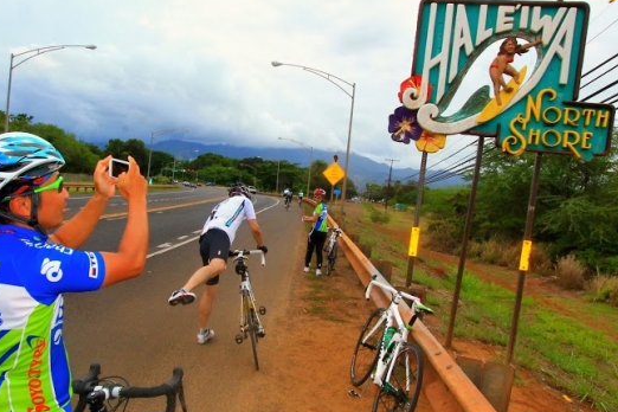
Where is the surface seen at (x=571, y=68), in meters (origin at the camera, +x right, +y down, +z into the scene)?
(3.03, -1.60, 6.18)

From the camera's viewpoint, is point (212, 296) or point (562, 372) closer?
point (212, 296)

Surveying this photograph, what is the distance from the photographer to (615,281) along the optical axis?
1502 centimetres

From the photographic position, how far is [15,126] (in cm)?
6622

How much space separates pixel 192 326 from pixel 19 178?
534 cm

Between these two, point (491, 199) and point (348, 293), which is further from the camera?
point (491, 199)

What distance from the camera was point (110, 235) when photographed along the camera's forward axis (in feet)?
45.8

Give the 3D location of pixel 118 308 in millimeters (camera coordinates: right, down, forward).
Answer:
(-2729, 1472, 7234)

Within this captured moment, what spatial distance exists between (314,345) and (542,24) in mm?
4720

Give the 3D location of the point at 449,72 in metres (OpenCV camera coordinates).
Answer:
(1.70, -1.61, 6.39)

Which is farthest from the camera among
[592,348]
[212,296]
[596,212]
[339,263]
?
[596,212]

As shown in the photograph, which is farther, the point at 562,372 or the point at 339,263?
the point at 339,263

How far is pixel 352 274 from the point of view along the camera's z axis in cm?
1257

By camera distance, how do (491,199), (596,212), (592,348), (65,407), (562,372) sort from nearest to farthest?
(65,407)
(562,372)
(592,348)
(596,212)
(491,199)

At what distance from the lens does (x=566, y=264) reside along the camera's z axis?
18.1 meters

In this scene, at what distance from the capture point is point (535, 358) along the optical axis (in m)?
8.15

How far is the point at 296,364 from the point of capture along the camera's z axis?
5776 mm

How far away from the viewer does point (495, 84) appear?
6.22 meters

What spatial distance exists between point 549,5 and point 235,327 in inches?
219

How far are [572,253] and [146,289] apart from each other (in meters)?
16.5

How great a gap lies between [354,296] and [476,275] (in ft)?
32.4

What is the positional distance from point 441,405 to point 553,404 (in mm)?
2919

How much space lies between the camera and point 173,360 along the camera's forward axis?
17.8 ft
